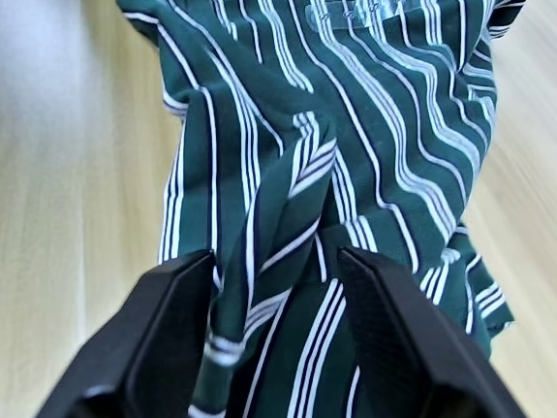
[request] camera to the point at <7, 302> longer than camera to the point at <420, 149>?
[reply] no
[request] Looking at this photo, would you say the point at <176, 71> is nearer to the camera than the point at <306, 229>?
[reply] no
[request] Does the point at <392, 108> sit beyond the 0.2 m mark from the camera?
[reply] no
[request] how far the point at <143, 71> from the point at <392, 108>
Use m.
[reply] 0.144 m
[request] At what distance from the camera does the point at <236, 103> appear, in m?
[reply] 0.151 m
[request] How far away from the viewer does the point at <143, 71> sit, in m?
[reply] 0.174 m
